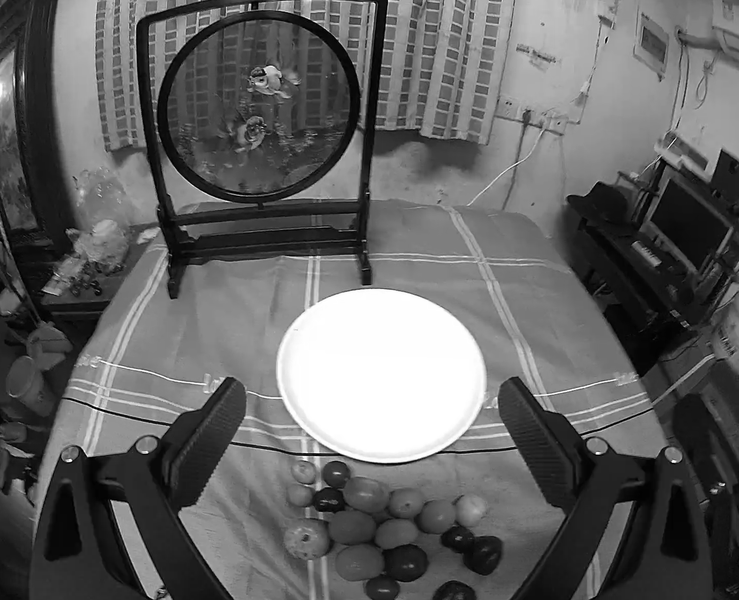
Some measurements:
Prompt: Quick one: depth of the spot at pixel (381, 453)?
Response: Roughly 311 millimetres.

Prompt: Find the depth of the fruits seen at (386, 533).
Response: Approximately 237 millimetres.

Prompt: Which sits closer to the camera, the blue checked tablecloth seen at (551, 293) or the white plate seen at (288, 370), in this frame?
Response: The white plate, I think.

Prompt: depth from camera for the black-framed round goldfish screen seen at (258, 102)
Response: 358 millimetres.

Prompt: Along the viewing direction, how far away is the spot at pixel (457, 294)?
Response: Maybe 510 millimetres.

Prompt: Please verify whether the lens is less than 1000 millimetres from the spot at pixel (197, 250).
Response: Yes

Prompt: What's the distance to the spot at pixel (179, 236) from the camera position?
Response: I'd estimate 484 millimetres.

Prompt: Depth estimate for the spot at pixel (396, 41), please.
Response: Maybe 704 millimetres.

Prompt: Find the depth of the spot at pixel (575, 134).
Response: Roughly 992 millimetres from the viewpoint.

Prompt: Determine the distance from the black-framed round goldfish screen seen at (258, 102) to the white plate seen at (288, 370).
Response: The distance is about 365 millimetres.

